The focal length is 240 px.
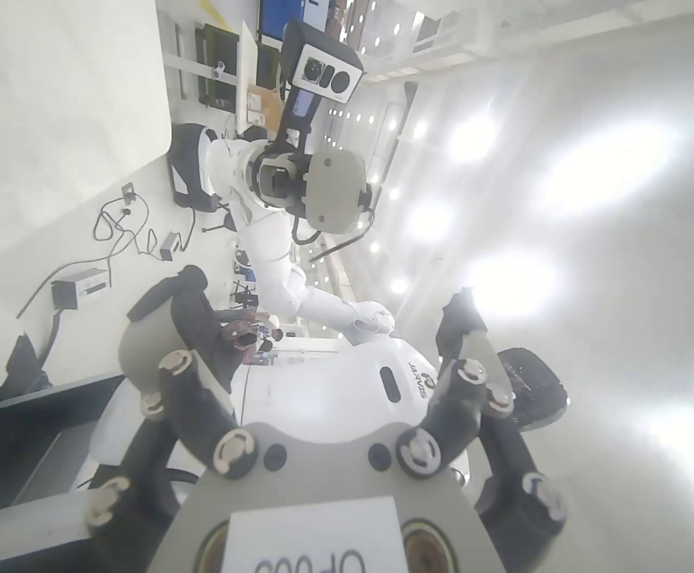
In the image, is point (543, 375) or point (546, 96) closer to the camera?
point (543, 375)

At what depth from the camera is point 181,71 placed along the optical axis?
2.047m

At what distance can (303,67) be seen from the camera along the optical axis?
7.74 inches

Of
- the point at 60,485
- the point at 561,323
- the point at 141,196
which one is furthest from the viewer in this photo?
the point at 561,323

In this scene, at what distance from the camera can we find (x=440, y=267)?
479.5cm

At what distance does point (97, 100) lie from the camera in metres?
0.317

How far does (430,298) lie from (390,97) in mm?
5162

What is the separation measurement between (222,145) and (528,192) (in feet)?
15.276

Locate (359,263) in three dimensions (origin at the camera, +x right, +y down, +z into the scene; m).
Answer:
(0.719, -0.600, 6.836)

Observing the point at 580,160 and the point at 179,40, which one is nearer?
the point at 179,40

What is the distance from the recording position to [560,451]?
116.77 inches

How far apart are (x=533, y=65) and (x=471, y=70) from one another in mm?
1072

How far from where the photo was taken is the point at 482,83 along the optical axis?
13.684 feet

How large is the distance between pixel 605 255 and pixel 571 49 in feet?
9.620

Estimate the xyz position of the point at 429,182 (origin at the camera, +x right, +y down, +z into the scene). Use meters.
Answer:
(2.010, -2.138, 5.071)

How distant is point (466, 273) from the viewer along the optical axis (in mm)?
4372

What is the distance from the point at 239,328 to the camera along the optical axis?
13.104ft

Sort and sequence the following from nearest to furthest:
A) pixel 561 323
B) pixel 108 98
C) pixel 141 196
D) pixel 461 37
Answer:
pixel 108 98
pixel 141 196
pixel 561 323
pixel 461 37

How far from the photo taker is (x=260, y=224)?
1.198ft

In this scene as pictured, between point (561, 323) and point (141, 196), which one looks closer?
point (141, 196)

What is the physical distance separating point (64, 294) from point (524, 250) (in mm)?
4781

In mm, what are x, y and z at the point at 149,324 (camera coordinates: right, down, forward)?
(-66, 14, 87)

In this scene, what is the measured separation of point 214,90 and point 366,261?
491.1 cm
